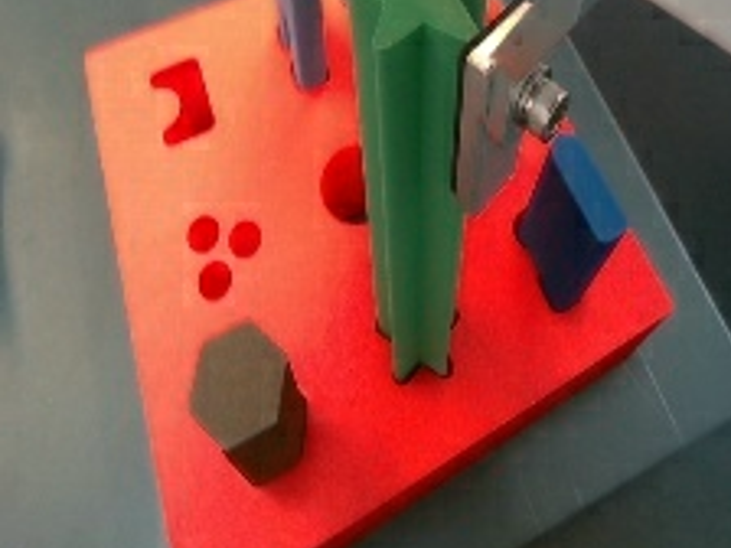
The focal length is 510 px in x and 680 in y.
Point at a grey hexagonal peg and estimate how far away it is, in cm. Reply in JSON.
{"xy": [249, 399], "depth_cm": 16.4}
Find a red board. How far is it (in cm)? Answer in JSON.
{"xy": [262, 148], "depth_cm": 26.2}
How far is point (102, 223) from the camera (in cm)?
29.7
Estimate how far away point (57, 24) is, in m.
0.353
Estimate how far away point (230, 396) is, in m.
0.164
